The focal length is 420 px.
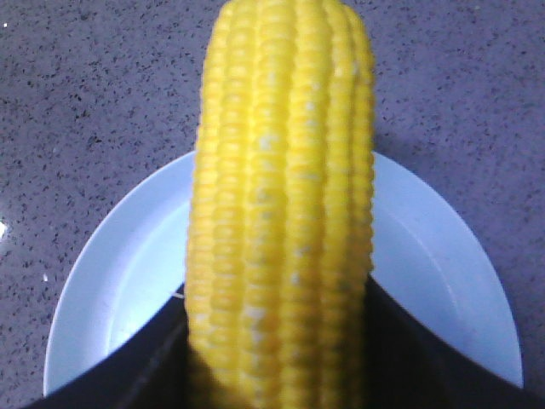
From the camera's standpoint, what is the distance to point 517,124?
0.684 ft

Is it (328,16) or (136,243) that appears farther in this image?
(136,243)

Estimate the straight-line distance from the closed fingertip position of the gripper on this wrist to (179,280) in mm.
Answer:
92

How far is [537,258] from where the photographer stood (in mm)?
184

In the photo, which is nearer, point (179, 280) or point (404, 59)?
point (179, 280)

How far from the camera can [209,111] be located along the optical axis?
0.095 metres

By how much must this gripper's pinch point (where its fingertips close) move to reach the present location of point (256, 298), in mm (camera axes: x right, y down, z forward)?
(-6, -11, -34)

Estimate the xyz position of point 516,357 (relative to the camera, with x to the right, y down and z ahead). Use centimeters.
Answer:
(8.9, 5.9, 15.2)

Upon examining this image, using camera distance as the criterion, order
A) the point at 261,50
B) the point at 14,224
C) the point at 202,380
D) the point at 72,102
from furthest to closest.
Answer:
the point at 72,102
the point at 14,224
the point at 261,50
the point at 202,380

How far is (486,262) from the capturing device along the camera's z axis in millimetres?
165

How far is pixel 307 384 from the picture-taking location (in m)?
0.082

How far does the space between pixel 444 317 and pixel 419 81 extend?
122mm

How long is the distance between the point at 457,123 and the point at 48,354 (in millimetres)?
216

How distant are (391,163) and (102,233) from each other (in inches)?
5.31

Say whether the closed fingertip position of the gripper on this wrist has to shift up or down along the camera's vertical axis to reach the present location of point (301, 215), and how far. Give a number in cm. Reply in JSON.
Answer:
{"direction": "up", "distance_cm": 2.8}

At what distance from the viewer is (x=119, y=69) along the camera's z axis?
0.829 ft

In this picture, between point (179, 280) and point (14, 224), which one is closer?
point (179, 280)

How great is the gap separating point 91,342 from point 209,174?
13.5 centimetres

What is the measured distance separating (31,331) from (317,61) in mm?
190

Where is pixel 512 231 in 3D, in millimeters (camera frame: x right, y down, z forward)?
(109, 16, 190)

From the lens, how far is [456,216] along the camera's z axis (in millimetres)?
174

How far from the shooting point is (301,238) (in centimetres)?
8.5

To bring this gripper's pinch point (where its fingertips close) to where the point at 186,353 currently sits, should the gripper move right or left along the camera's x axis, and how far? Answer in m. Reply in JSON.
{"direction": "left", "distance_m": 0.018}

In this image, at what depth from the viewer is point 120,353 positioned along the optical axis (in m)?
0.075

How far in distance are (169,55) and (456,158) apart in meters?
0.170

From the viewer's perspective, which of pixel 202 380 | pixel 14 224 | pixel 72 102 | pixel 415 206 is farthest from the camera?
pixel 72 102

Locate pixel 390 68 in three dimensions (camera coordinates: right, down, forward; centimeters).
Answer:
(6.6, -6.8, 22.9)
